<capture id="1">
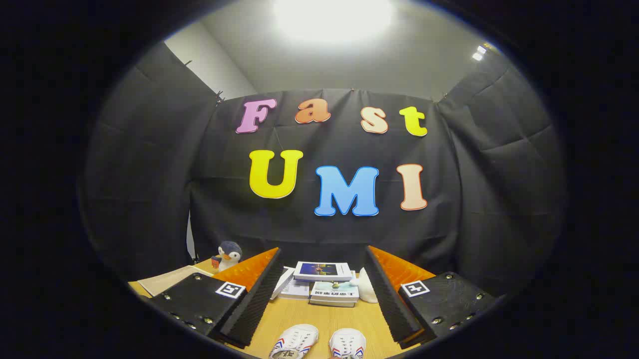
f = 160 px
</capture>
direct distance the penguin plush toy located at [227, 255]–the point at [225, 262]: 2 inches
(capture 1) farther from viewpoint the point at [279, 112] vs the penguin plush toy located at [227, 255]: the point at [279, 112]
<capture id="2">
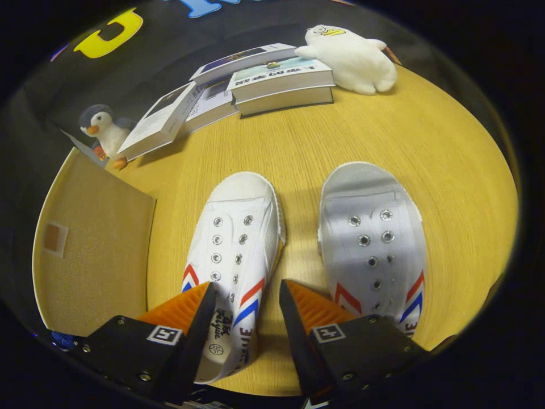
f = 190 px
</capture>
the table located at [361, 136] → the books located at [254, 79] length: 8 inches
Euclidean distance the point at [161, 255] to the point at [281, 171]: 9 inches
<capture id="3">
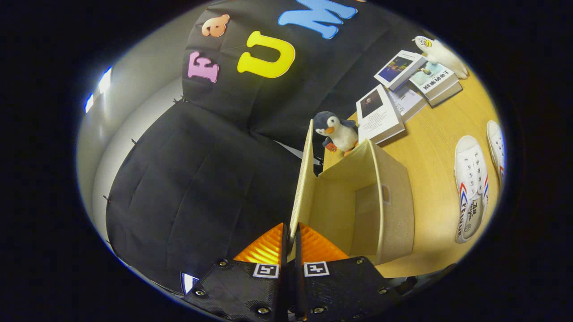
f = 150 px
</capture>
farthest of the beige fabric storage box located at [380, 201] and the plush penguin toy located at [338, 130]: the plush penguin toy
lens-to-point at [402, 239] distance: 7 inches
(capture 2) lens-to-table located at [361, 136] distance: 8 inches
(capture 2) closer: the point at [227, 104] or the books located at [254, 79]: the books located at [254, 79]
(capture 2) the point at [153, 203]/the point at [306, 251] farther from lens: the point at [153, 203]
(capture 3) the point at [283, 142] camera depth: 47 inches
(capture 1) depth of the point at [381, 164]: 37 inches
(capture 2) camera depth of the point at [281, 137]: 10 inches
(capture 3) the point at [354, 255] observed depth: 12 inches
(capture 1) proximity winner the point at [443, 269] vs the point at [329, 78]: the point at [443, 269]
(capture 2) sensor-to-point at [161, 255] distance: 9 inches
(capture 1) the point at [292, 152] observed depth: 38 inches
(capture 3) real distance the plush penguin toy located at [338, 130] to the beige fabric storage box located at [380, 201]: 16 inches
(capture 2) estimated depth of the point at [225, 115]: 13 inches
